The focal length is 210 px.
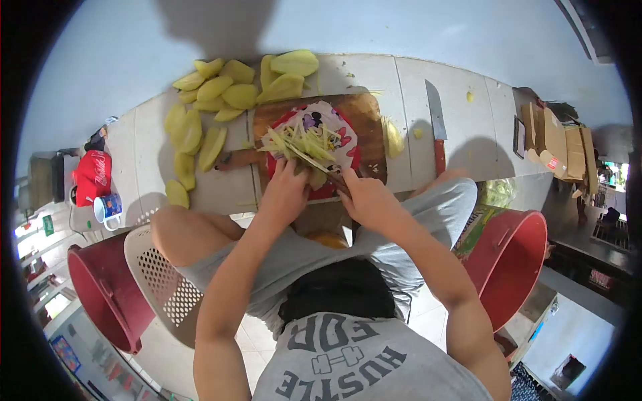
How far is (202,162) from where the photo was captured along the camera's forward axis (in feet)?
1.42

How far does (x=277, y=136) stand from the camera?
0.41 meters

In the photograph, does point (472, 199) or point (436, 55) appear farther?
point (436, 55)

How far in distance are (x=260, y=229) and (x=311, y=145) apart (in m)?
0.21

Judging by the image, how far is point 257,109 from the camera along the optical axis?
0.41m

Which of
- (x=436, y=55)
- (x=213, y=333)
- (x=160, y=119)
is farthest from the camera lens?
(x=436, y=55)

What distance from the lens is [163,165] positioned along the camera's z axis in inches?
15.76

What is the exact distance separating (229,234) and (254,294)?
138mm

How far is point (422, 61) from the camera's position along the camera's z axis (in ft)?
1.51

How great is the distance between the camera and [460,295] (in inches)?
10.74

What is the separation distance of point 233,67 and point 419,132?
51.2 cm

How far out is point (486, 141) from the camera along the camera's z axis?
1.716ft

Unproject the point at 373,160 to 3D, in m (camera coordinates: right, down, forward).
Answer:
(0.102, -0.089, 0.460)

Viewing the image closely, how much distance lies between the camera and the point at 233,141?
428 mm

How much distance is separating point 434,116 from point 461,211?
0.28 meters

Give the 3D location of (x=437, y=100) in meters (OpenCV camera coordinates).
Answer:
(0.310, -0.285, 0.483)

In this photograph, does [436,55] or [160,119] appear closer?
[160,119]

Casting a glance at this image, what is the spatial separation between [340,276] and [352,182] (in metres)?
0.20

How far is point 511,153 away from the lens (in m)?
0.57

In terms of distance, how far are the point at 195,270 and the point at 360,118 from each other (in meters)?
0.47

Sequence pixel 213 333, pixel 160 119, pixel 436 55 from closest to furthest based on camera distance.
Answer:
pixel 213 333, pixel 160 119, pixel 436 55

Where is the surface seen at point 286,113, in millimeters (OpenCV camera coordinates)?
(-93, -186, 413)
